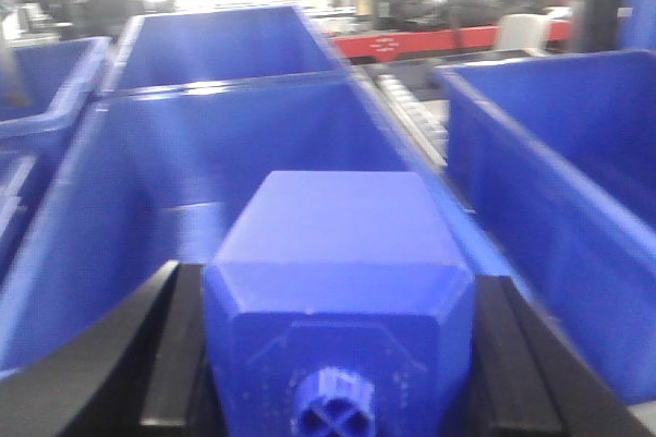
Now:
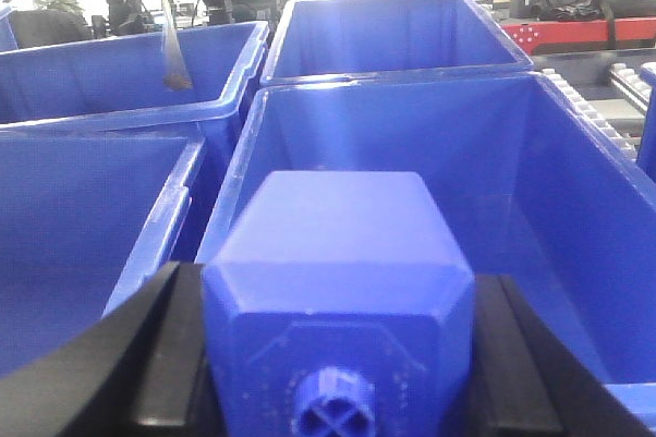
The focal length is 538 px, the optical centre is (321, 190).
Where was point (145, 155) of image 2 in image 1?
out of view
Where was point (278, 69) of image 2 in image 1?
[122, 81]
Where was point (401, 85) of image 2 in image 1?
[235, 93]
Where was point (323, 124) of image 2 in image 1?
[165, 132]
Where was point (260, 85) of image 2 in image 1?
[100, 97]
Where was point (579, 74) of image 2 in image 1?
[413, 79]
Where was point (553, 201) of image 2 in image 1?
hidden
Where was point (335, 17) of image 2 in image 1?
[185, 31]
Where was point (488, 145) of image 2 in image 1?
[320, 143]
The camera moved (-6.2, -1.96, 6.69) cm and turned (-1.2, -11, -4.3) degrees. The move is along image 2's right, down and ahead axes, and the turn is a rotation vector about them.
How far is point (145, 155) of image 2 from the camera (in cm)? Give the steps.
Match in image 1: out of view, so can't triangulate
Depth ≈ 57.7 cm
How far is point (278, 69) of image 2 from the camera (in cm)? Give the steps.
Match in image 1: (122, 81)
Lens distortion: small
Corrected for the turn = (122, 81) rotated by (1.2, 11, 4.3) degrees = (241, 65)
Shift in x = 241 - 278 = -37 px
Pixels from centre = 241 - 321 = -80 px
Depth = (focal length * move right - pixels from centre * move ahead) / shift = (538 * (-6.2) - (-80) * 6.69) / (-37) = (-3335.6 - (-535.2)) / (-37) = -2800.4 / (-37) = 75.7 cm
